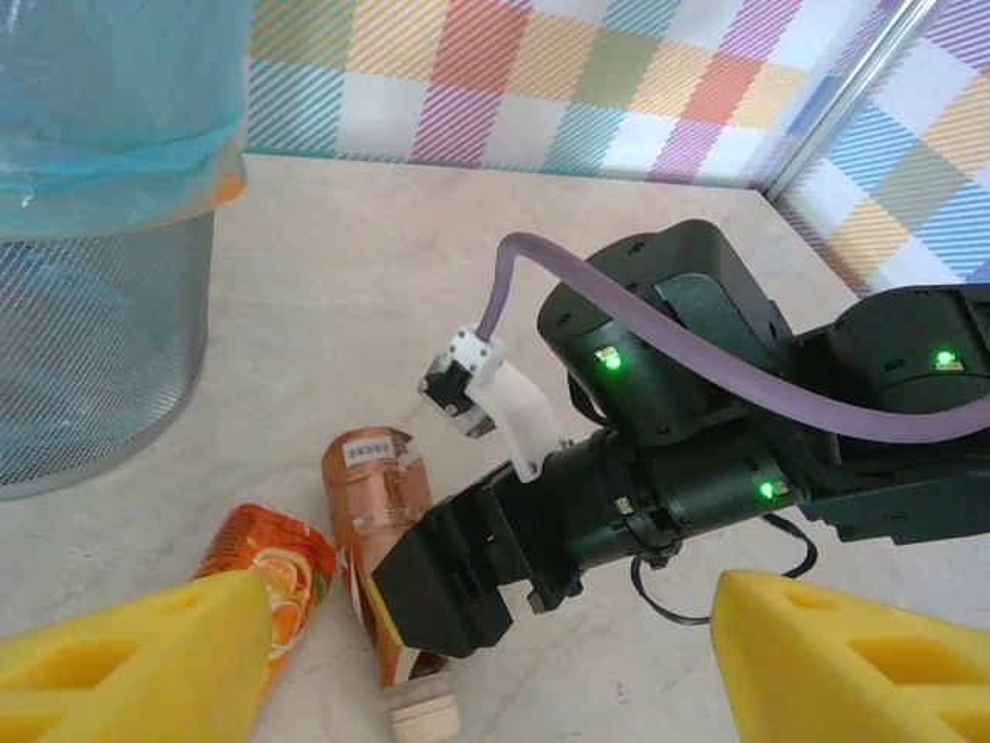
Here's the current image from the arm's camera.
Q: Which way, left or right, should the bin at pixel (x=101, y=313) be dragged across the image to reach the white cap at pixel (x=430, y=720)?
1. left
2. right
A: 2.
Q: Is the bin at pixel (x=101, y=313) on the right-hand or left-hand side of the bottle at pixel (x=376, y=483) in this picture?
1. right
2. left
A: 2.
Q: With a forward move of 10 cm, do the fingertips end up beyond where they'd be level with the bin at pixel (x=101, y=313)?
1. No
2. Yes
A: 1.
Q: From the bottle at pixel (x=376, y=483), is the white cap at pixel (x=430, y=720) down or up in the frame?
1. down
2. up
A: 1.
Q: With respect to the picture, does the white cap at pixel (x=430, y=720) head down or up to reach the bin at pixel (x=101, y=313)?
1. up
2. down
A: 1.
